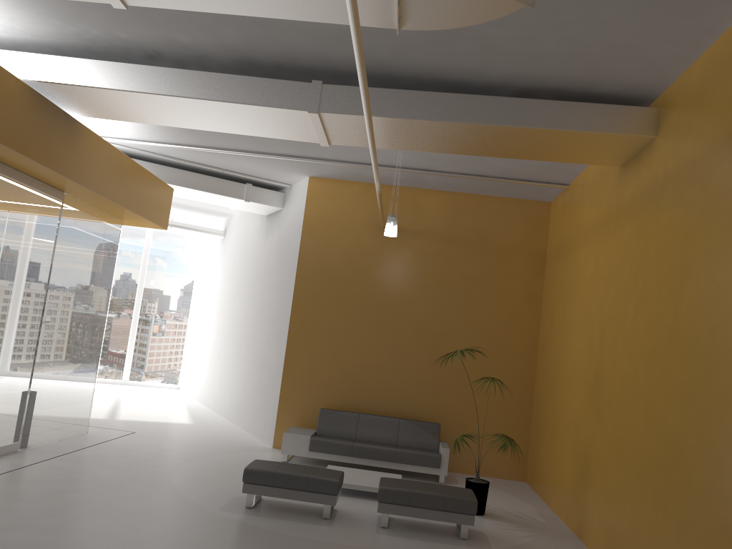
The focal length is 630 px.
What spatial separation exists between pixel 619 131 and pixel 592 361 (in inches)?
104

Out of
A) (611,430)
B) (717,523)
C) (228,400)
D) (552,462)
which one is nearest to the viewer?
(717,523)

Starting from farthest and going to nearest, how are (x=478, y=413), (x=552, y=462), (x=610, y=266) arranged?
(x=478, y=413) → (x=552, y=462) → (x=610, y=266)

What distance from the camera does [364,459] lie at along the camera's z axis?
29.7 ft

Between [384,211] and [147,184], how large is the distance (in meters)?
3.74

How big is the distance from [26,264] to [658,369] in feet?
22.8

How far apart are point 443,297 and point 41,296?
5836 mm

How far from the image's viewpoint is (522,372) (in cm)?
1011

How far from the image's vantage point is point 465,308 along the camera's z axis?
1027cm

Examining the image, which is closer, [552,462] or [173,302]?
[552,462]

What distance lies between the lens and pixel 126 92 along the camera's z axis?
640cm

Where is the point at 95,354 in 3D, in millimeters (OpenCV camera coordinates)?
(-4052, 1194, 9494)

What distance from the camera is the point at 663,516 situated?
16.2 ft

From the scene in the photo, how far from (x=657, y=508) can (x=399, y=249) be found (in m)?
6.11

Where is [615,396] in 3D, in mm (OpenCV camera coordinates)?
(2489, 1218, 6334)

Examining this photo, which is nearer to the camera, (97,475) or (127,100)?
(127,100)

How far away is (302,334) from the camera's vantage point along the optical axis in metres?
10.4

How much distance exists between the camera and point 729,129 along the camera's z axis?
4.59 meters

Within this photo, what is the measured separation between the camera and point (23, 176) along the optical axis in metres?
7.28

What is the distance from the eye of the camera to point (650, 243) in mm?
5856

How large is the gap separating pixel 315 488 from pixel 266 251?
6389 mm

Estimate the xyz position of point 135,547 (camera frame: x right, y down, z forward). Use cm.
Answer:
(-184, 217, 505)
